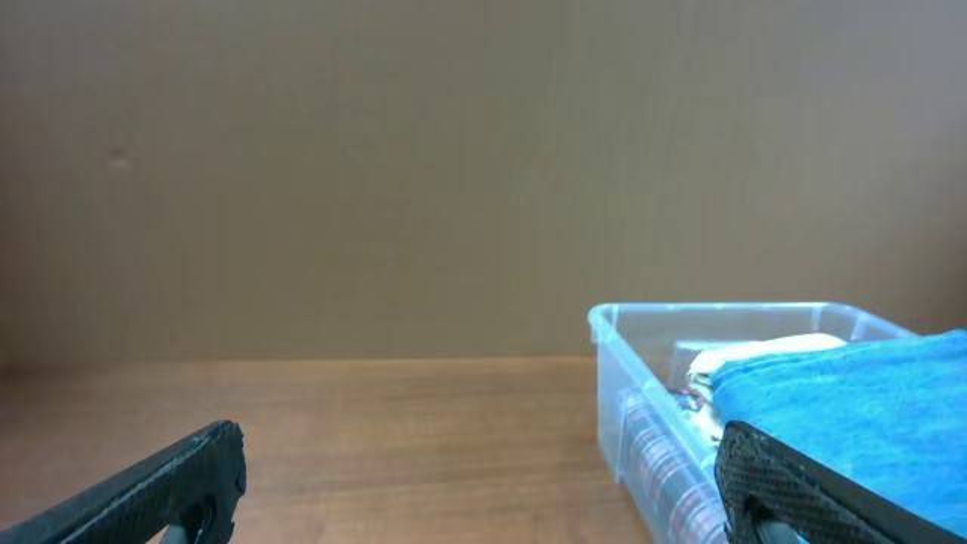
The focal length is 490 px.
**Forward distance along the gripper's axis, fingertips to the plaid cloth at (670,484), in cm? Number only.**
16.8

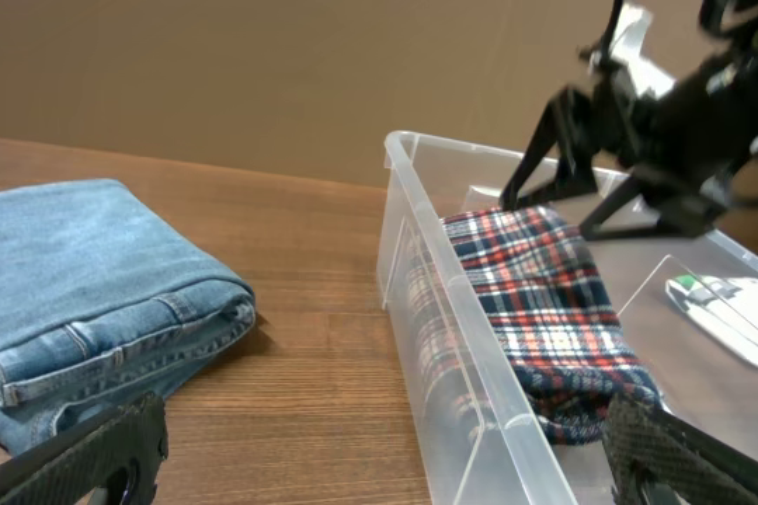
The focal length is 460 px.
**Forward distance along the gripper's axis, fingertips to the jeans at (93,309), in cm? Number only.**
15.2

